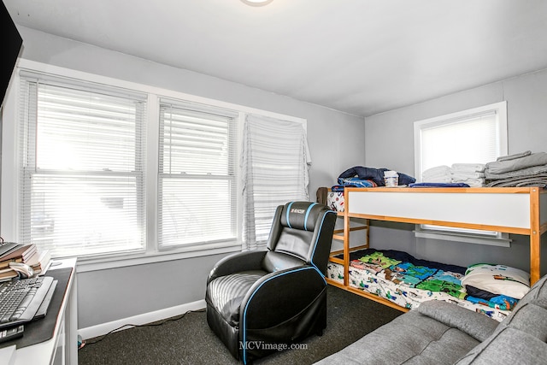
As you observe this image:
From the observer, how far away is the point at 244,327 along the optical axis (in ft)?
5.49

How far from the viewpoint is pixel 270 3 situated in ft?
5.44

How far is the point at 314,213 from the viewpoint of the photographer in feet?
7.56

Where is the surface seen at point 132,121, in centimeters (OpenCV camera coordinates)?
(-131, -56, 236)

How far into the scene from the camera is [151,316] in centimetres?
235

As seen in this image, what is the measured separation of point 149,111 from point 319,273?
2.12 metres

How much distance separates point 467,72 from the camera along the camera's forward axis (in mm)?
2621

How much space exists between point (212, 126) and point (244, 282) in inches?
66.3

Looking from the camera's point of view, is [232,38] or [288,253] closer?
[232,38]

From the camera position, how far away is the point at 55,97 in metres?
2.04

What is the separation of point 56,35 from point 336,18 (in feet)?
7.16

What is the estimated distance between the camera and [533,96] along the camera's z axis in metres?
2.59

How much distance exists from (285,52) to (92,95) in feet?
5.60

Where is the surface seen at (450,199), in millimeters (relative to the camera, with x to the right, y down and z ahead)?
(1644, 158, 2352)

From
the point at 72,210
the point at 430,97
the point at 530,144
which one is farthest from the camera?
the point at 430,97

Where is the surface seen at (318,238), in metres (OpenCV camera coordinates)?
(0.38, 0.47, 2.16)

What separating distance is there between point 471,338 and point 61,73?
10.7 feet

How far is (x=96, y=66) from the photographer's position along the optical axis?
7.11 feet

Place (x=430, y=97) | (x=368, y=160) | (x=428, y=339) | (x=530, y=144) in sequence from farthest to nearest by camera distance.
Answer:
(x=368, y=160) > (x=430, y=97) > (x=530, y=144) > (x=428, y=339)

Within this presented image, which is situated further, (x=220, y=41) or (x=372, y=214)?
(x=372, y=214)

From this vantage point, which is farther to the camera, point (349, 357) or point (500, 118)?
point (500, 118)

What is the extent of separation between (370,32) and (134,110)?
215cm

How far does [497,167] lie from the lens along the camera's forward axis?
7.29ft
